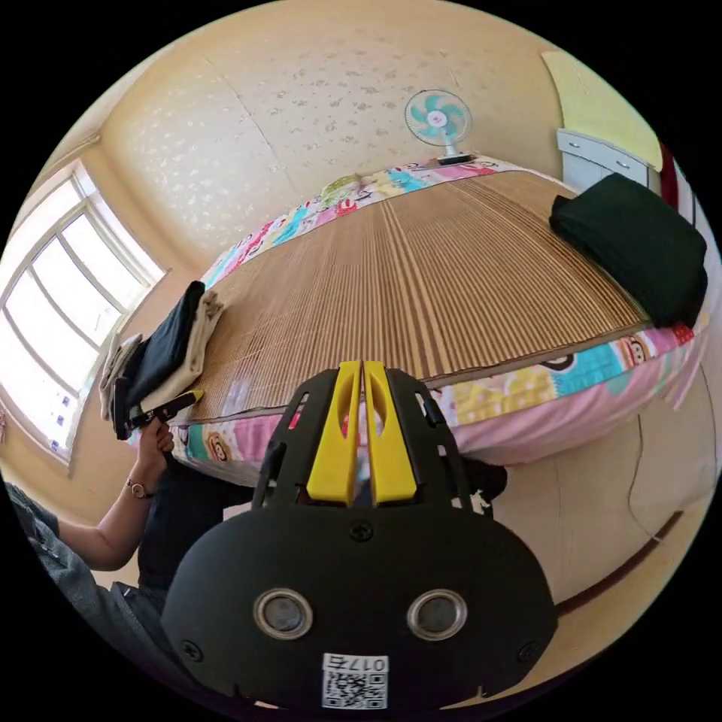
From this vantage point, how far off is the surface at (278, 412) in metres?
Around 0.284 meters
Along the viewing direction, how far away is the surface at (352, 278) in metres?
Around 0.397 meters
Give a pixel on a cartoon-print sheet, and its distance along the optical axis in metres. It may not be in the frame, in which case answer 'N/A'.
(518, 387), 0.176 meters
